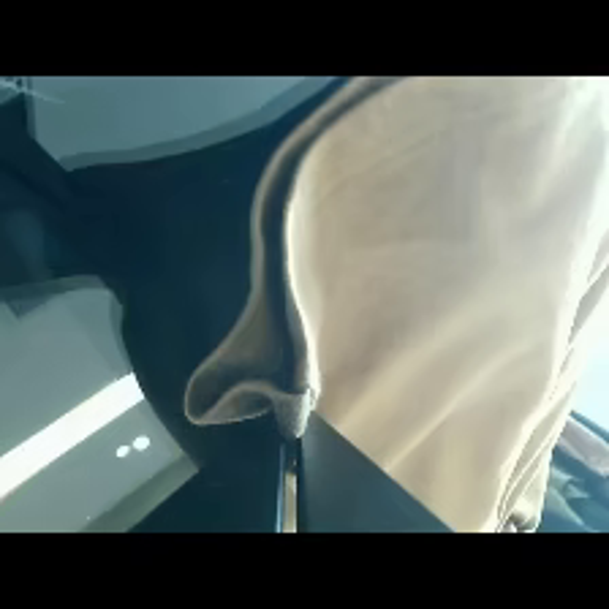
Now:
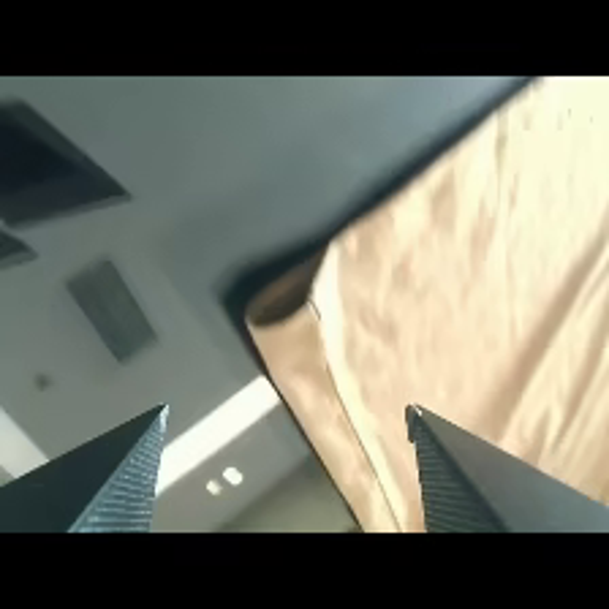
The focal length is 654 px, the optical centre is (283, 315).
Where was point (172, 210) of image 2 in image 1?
out of view
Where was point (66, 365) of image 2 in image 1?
out of view
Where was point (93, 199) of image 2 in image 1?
out of view
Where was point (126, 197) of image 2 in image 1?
out of view
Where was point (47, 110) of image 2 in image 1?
out of view
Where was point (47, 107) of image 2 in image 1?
out of view
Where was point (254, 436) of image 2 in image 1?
out of view
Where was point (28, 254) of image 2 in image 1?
out of view
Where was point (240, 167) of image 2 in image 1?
out of view
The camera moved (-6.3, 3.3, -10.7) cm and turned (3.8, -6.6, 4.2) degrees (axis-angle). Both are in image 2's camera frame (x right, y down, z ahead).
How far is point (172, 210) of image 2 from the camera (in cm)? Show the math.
Match in image 1: out of view, so can't triangulate
Depth: about 21.7 cm
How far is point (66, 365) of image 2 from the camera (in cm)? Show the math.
Match in image 1: out of view, so can't triangulate
Depth: about 21.7 cm
